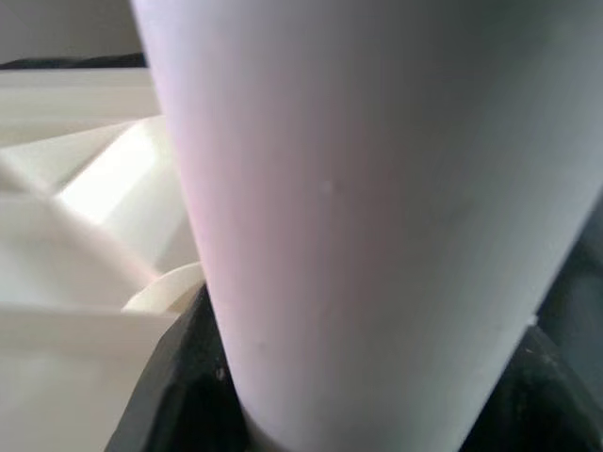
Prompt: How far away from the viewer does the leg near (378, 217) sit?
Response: Approximately 4.5 centimeters.

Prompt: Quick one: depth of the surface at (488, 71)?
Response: Roughly 3.7 centimeters.

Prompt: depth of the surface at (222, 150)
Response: Maybe 4.7 centimeters.

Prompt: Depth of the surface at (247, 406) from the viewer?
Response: It's 6.1 centimeters away.

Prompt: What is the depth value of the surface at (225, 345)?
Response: Its depth is about 6.1 centimeters.

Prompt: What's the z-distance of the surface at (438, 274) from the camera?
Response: Maybe 4.9 centimeters.

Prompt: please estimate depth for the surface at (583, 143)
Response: Depth: 4.3 centimeters.

